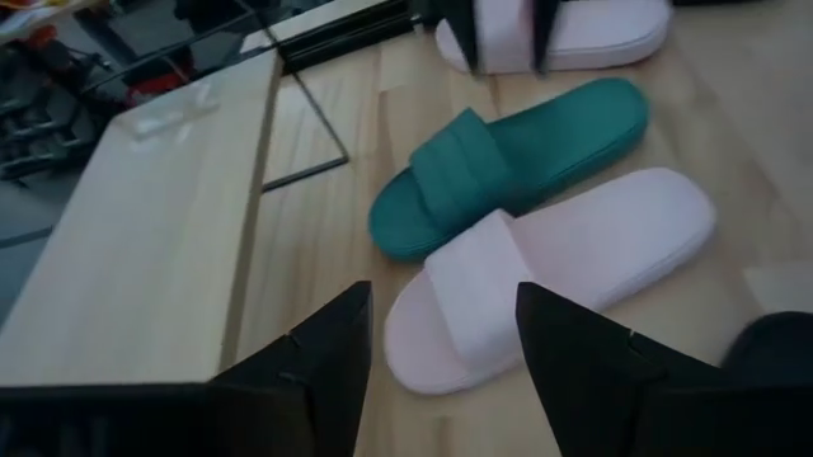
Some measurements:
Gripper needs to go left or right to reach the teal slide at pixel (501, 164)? Right.
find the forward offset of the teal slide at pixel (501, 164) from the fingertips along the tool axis 22.3 cm.
